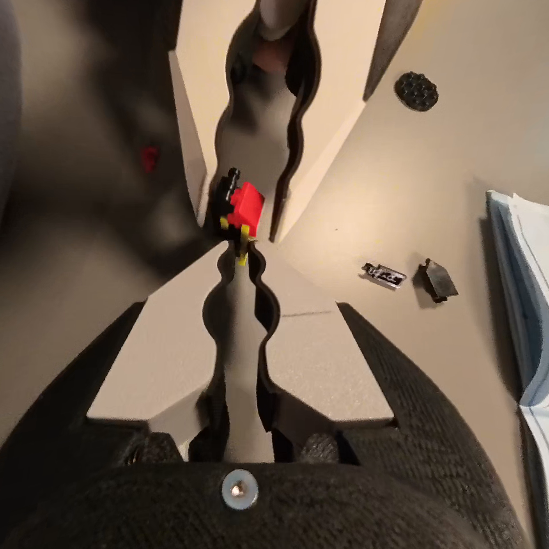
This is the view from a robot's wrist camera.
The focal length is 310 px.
1. Is the separation between the spot at (169, 150) and the camera under 4 in? Return a boolean.
false
2. Is the separation between the spot at (177, 156) and the camera under 3 in? Return a boolean.
false
3. Is the separation between the spot at (114, 183) and the camera under 8 in? Return a boolean.
true
4. Is the separation between the spot at (309, 404) and the camera under 1 in? Return a boolean.
false
